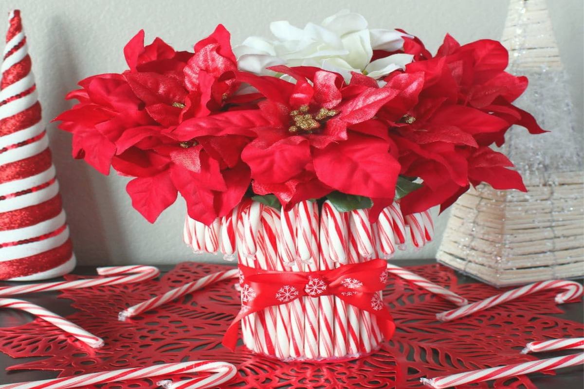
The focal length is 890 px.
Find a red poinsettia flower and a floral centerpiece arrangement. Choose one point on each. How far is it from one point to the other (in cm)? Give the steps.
Red poinsettia flower: at (313, 136), depth ≈ 70.9 cm
Floral centerpiece arrangement: at (305, 159), depth ≈ 69.6 cm
Offset in the image plane ≈ 2.0 cm
Depth offset = 70.9 - 69.6 = 1.3 cm
Total distance = √(offset in the image plane² + depth offset²) = √(2.0² + 1.3²) = 2.4 cm
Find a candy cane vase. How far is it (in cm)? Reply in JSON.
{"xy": [310, 275], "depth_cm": 80.7}
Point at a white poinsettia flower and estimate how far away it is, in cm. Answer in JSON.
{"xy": [324, 47], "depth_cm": 78.0}
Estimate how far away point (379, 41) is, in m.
0.814
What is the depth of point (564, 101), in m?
1.045
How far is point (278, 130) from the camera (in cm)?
71.4
